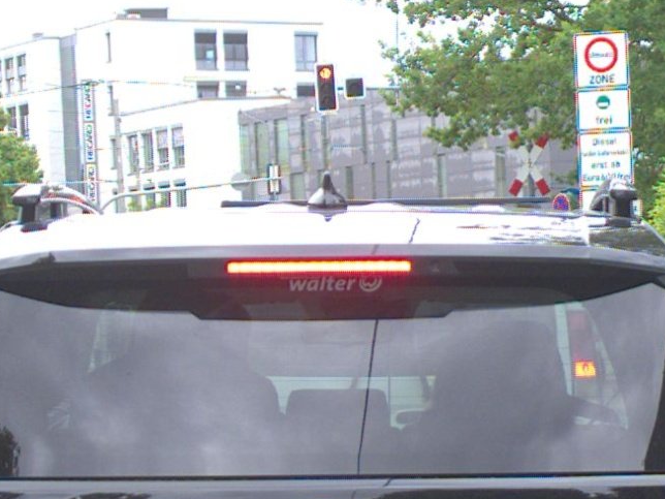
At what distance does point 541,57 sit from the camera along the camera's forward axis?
67.3 metres

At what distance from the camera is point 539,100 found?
208ft

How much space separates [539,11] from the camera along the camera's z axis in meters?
62.4

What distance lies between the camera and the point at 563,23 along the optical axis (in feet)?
208

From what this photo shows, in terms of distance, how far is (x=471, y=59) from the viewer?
214ft

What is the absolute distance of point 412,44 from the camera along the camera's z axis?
65001 millimetres

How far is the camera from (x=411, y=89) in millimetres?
63330

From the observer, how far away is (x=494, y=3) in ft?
204

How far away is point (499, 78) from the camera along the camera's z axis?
2540 inches
